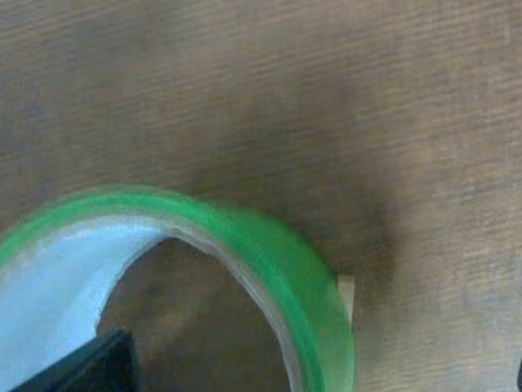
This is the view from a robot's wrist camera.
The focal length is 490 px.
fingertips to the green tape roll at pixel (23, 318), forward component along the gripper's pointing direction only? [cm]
1.9
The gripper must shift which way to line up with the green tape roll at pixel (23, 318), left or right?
left
